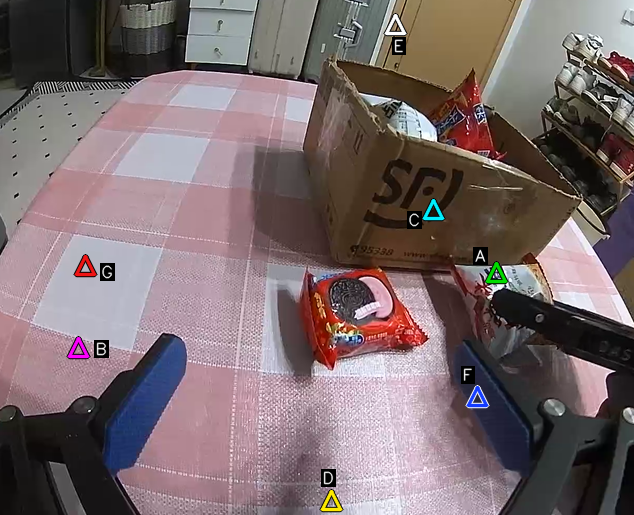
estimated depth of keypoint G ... 21.0 cm
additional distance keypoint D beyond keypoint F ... 6.0 cm
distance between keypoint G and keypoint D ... 24.3 cm
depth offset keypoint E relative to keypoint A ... 191.0 cm
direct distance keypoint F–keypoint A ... 19.1 cm
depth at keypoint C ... 22.8 cm
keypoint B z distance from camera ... 16.8 cm
